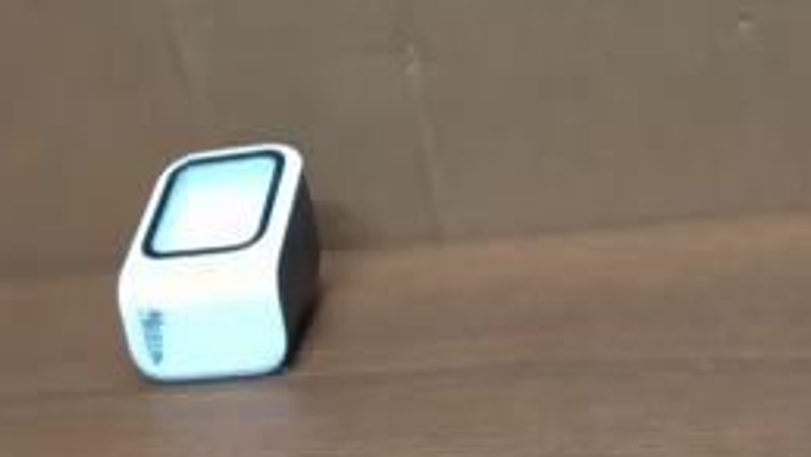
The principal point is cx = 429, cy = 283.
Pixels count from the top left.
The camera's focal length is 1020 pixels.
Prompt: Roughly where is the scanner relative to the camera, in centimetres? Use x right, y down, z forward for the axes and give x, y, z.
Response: (-11.1, -0.8, 52.4)

